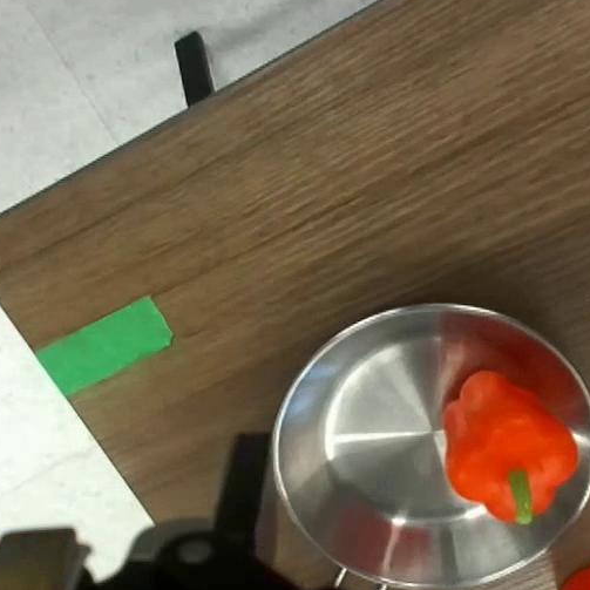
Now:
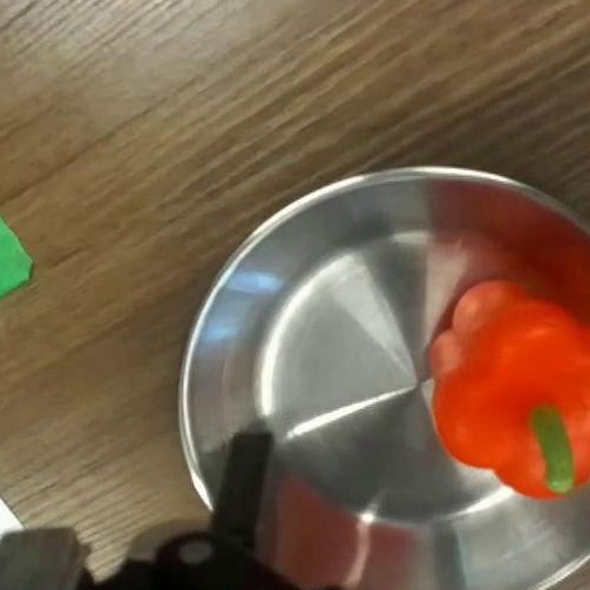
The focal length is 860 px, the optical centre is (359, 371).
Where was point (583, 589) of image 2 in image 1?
[534, 573]
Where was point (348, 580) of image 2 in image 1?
[383, 561]
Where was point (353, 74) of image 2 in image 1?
[406, 230]
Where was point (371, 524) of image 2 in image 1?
[399, 524]
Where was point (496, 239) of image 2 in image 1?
[489, 343]
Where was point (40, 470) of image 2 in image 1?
[161, 471]
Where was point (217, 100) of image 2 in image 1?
[312, 239]
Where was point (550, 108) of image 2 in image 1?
[535, 261]
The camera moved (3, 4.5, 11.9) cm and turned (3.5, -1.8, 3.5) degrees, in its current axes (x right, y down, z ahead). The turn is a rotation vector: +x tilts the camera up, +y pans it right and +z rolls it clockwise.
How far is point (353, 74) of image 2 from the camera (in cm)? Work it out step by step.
In image 1: (406, 230)
Lens distortion: small
With the camera's turn undone = (406, 230) rotated by (-3.5, 1.8, -3.5) degrees = (426, 280)
Parallax in y = 280 - 74 = 206 px
Pixels from centre = 280 - 371 = -91 px
Depth = (focal length * move down - pixels from centre * move ahead) / parallax = (860 * 4.5 - (-91) * 11.9) / 206 = (3870 - (-1082.9)) / 206 = 4952.9 / 206 = 24.0 cm
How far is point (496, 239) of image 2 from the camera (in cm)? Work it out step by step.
In image 1: (489, 343)
Lens distortion: small
With the camera's turn undone = (489, 343) rotated by (-3.5, 1.8, -3.5) degrees = (516, 387)
Parallax in y = 387 - 239 = 148 px
Pixels from centre = 387 - 371 = 16 px
Depth = (focal length * move down - pixels from centre * move ahead) / parallax = (860 * 4.5 - 16 * 11.9) / 148 = (3870 - 190.4) / 148 = 3679.6 / 148 = 24.9 cm
